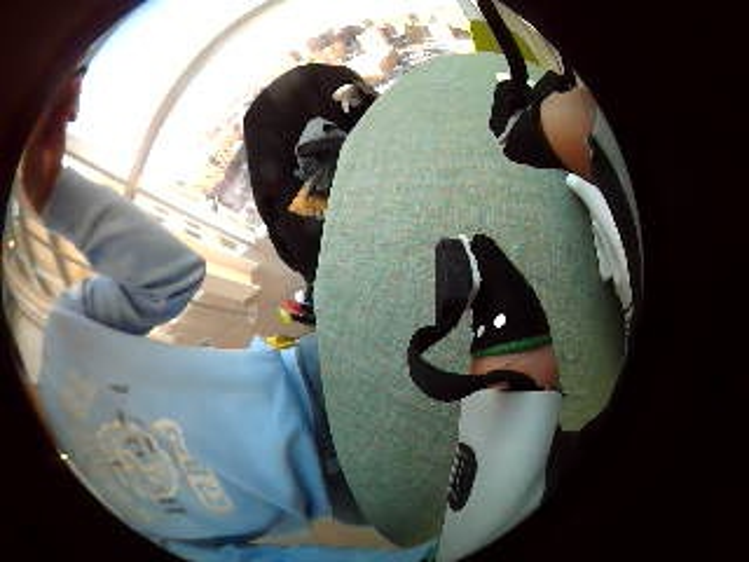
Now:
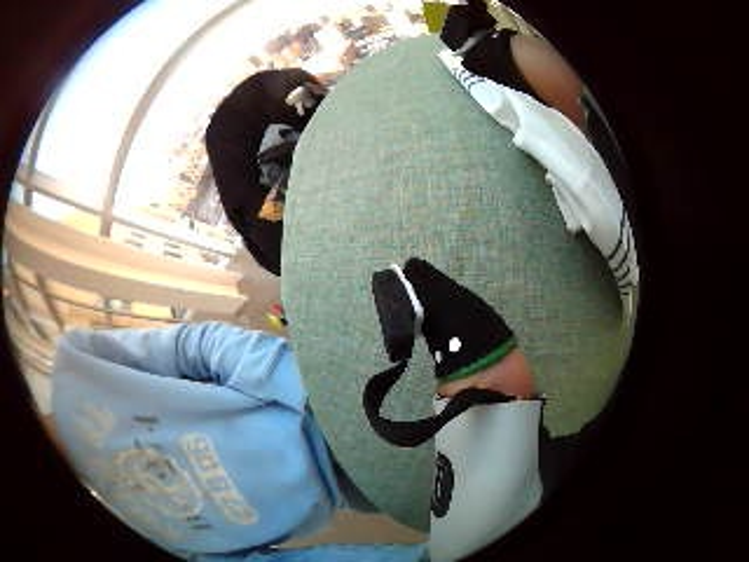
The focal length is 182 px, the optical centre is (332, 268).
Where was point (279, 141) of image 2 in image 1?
[322, 136]
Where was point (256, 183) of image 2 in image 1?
[290, 175]
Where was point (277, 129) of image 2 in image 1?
[321, 124]
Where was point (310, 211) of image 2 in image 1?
[357, 212]
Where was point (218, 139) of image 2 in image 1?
[256, 126]
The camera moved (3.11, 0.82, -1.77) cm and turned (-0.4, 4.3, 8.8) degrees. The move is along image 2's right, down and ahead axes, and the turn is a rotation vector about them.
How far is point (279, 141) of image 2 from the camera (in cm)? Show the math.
Same point in image 1: (322, 136)
Lens distortion: too large to triangulate
Depth by eye ≈ 40.1 cm
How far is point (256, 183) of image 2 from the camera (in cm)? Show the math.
Same point in image 1: (290, 175)
Lens distortion: too large to triangulate
Depth by eye ≈ 50.2 cm
